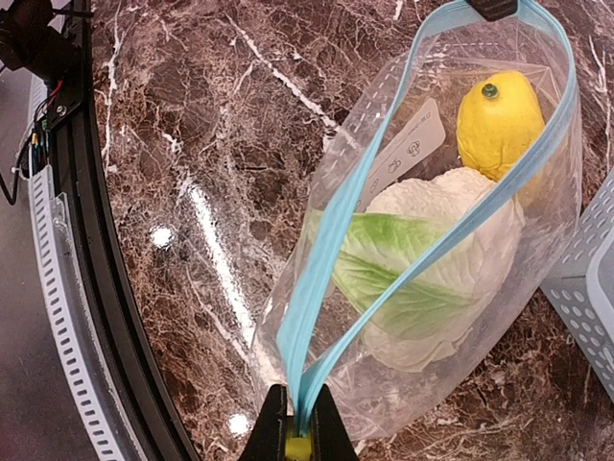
the counter near 192,144 vs the spot at 441,216 nearer: The spot at 441,216
nearer of the yellow fruit near 500,120 and the spot at 520,422: The yellow fruit near 500,120
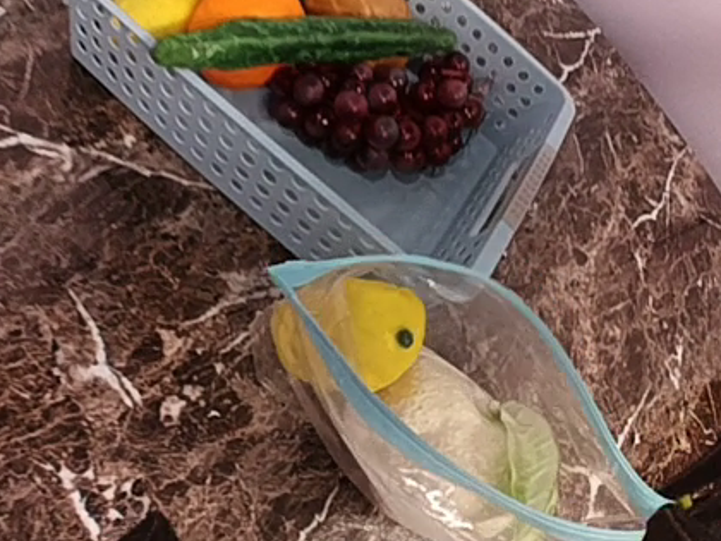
the light-blue lattice basket near 236,150 vs the yellow banana near 373,330 nearer: The yellow banana
nearer of the spot at 248,253 and the spot at 239,468: The spot at 239,468
